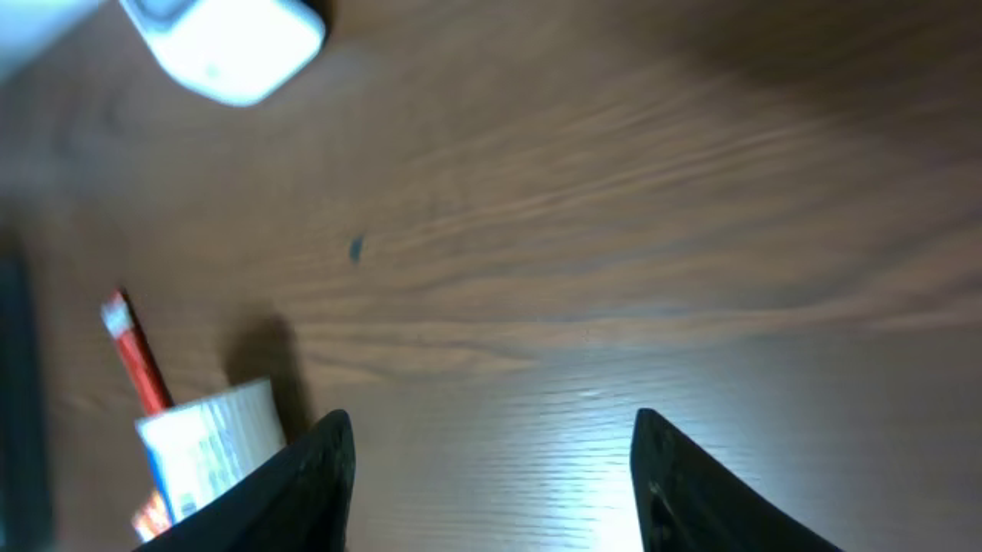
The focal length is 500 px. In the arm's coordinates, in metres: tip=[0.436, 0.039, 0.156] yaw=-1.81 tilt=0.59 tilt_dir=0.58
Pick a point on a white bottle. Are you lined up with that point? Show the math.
White bottle: at (230, 45)
Spot straight below the gripper: (636, 335)
Gap right in the picture ~ -0.222 m
Gap up in the picture ~ 0.160 m
Picture right, in the arm's axes = (cos(yaw), sin(yaw)) = (cos(-1.81), sin(-1.81)) = (-0.237, -0.972)
Picture up, in the arm's axes = (-sin(yaw), cos(yaw)) = (0.972, -0.237)
Move = gap right * picture right + gap up * picture up = -0.222 * (-0.237, -0.972) + 0.160 * (0.972, -0.237) = (0.208, 0.178) m
New position = tip + move = (0.436, 0.039) + (0.208, 0.178) = (0.644, 0.217) m
Distance to move = sqrt(0.208**2 + 0.178**2) = 0.274 m
Lined up (within 0.02 m)? 0.274 >= 0.02, so no
